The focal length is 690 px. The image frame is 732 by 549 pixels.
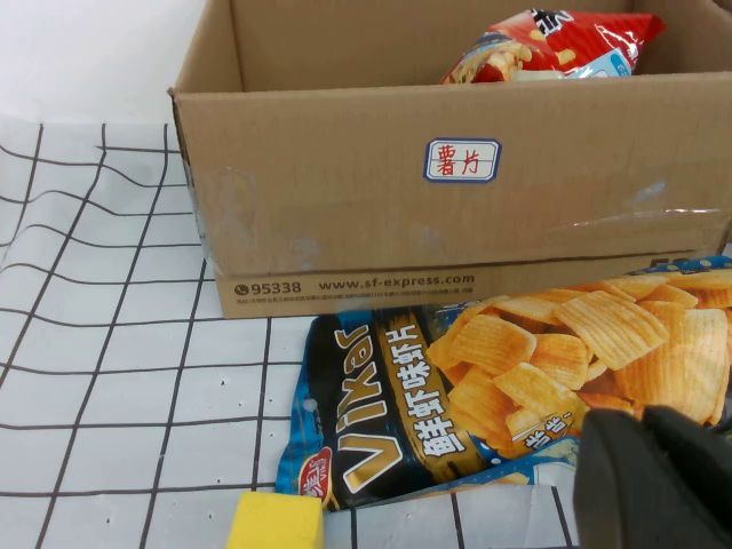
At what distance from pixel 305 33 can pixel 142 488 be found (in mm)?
346

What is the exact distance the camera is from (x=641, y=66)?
500 mm

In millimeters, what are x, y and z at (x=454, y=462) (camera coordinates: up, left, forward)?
(-79, -41, 307)

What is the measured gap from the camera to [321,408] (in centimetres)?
35.9

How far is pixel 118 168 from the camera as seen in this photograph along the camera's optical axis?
562 millimetres

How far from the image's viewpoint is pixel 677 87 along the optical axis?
34.2 cm

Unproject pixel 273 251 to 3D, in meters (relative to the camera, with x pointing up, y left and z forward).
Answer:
(0.019, 0.051, 0.399)

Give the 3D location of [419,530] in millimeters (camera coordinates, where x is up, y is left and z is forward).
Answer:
(-115, -27, 326)

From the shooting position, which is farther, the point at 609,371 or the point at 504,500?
the point at 504,500

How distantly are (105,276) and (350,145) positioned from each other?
0.218 meters

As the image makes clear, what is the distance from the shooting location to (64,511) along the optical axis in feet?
1.107

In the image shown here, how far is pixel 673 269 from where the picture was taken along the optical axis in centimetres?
35.2

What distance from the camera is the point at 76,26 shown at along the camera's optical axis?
1.789 feet

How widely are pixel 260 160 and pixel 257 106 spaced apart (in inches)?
1.18

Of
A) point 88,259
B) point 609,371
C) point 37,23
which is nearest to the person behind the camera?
point 609,371

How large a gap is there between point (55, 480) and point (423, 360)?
19.6cm

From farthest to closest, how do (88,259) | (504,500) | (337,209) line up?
(88,259)
(337,209)
(504,500)

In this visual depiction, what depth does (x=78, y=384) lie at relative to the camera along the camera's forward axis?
0.401 m

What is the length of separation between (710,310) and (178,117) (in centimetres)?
26.3

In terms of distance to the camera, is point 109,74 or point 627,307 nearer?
point 627,307

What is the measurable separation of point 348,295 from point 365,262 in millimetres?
29

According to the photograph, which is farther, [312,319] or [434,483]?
[312,319]

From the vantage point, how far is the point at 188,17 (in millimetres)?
543
